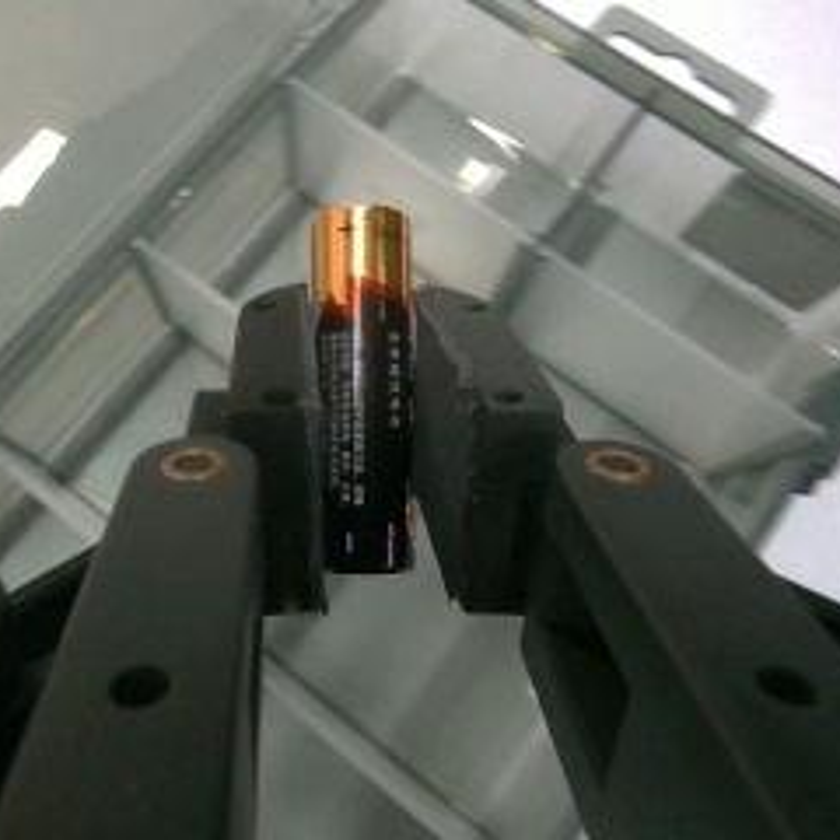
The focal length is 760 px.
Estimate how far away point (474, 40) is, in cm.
18.3
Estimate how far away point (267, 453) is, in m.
0.085
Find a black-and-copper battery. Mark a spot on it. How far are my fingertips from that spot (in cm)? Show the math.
Where the fingertips would meet: at (352, 387), depth ~ 10.8 cm
Black-and-copper battery: at (362, 236), depth ~ 10.5 cm
Forward = object depth - fingertip depth = 10.5 - 10.8 = -0.3 cm
Right of the fingertips ~ 0.1 cm
Down from the fingertips ~ -2.1 cm
Distance = sqrt(forward**2 + right**2 + down**2) = sqrt((-0.3)**2 + 0.1**2 + (-2.1)**2) = 2.1 cm
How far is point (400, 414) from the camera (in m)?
0.104
